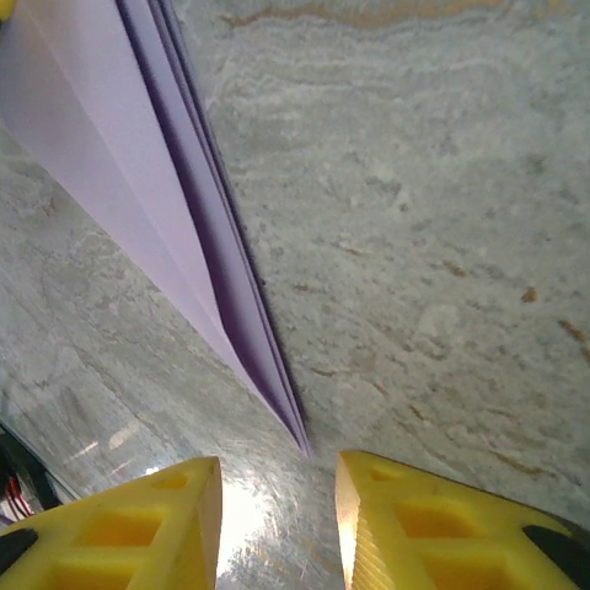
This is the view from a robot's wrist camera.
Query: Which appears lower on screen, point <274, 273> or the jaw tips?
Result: The jaw tips
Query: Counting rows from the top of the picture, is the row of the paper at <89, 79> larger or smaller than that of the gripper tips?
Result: Smaller
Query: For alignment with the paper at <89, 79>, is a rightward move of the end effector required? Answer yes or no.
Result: No
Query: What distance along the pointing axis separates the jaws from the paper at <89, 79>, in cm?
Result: 4.8
